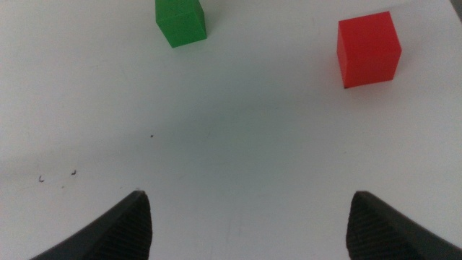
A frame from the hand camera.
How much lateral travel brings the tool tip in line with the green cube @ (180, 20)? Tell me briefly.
Approximately 70mm left.

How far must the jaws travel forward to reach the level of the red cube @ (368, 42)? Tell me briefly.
231mm or so.

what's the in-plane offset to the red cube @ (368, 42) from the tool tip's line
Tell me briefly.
127mm right and 39mm up.

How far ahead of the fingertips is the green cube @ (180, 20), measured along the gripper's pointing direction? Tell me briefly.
325mm along the approach axis.

